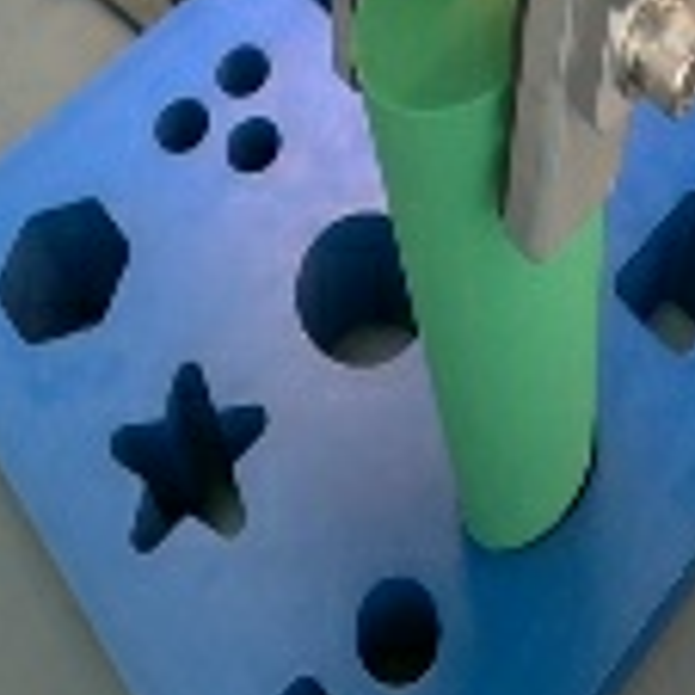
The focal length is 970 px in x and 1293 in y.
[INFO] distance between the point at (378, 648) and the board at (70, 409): 10.5 cm.
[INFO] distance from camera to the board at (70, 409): 29.0 cm.
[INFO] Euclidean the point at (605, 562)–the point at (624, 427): 3.1 cm.
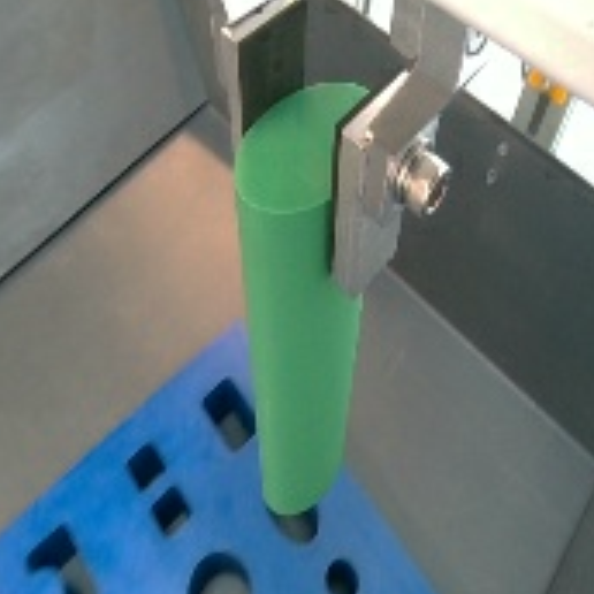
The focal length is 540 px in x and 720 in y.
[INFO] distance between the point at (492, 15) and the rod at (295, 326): 9.3 cm.
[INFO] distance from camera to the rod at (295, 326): 15.7 cm.
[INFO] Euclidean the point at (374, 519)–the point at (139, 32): 44.6 cm.
